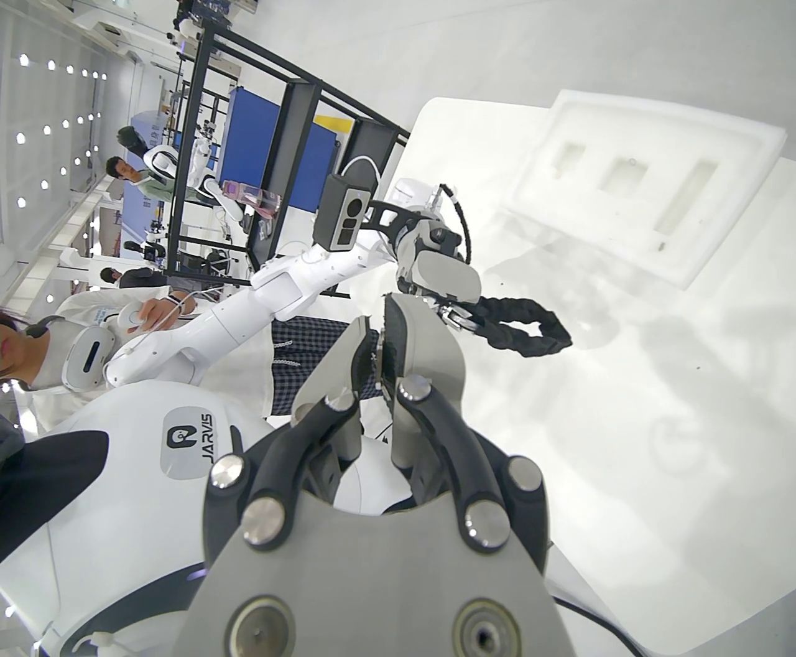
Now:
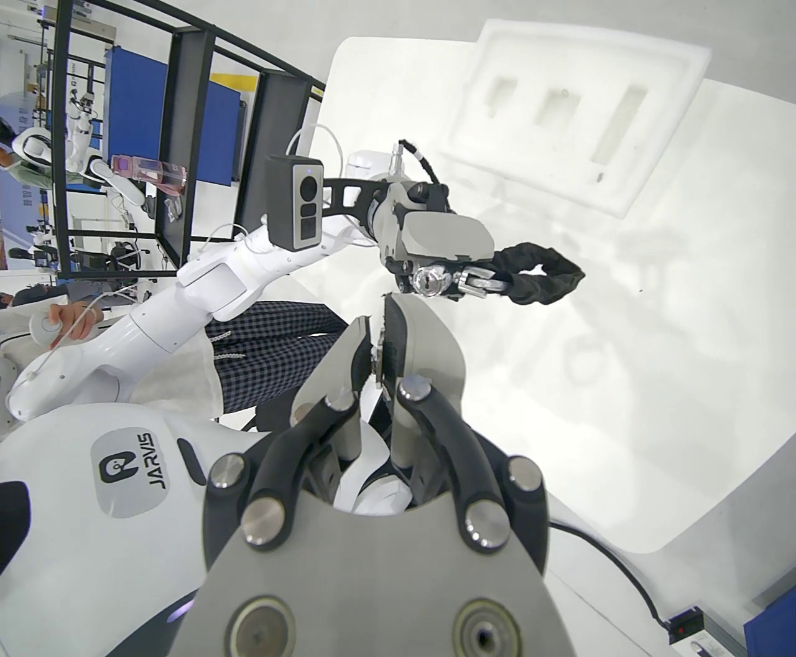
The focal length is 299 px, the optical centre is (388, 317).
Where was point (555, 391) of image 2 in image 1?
[593, 459]
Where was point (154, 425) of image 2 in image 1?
[215, 409]
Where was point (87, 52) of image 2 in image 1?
[215, 87]
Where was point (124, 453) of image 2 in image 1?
[188, 427]
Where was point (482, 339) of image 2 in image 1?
[523, 390]
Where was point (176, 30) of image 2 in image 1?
[290, 80]
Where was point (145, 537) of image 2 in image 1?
[189, 502]
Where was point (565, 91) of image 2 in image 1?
[633, 160]
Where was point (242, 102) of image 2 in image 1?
[337, 142]
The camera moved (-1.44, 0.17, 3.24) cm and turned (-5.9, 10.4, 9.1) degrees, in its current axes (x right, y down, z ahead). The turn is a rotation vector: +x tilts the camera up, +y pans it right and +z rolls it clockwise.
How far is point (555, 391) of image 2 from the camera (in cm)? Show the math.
Match in image 1: (593, 459)
Lens distortion: too large to triangulate
Depth by eye: about 46.5 cm
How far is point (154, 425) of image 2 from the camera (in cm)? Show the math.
Match in image 1: (215, 409)
Lens distortion: small
Corrected for the turn = (215, 409) rotated by (5.9, -10.4, -9.1) degrees = (158, 419)
Parallax in y = 419 - 425 = -6 px, too small to triangulate
Depth by eye: about 33.0 cm
